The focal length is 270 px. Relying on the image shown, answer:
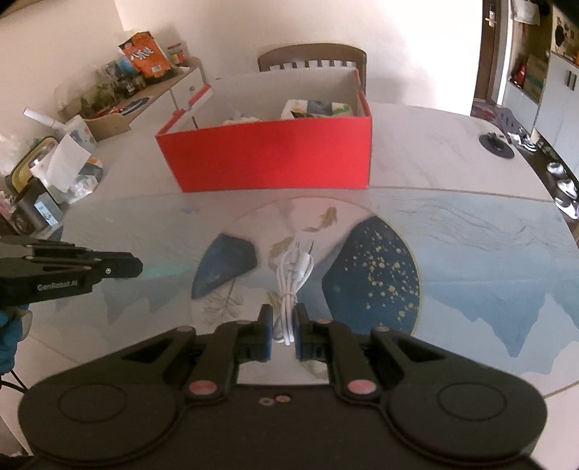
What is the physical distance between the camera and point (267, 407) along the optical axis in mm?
51

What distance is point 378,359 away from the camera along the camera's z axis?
0.254ft

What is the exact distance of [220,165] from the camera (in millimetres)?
343

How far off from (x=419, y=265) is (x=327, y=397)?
0.817 feet

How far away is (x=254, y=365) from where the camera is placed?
0.745 feet

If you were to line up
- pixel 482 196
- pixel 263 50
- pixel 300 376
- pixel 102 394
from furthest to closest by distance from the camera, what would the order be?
pixel 263 50 > pixel 482 196 > pixel 300 376 > pixel 102 394

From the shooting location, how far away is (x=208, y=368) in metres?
0.064

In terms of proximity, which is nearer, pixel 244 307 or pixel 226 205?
pixel 244 307

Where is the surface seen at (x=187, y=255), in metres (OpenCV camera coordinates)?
(-0.120, 0.010, 0.318)

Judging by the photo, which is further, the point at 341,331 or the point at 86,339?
the point at 86,339

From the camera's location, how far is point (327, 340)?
92 mm

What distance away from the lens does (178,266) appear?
310 mm

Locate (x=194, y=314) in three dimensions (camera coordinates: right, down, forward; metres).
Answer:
(-0.095, 0.071, 0.267)

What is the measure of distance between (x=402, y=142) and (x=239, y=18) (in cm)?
97.1

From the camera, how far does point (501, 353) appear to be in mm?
185

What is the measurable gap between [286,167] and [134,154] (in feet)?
1.373

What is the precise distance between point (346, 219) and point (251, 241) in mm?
116

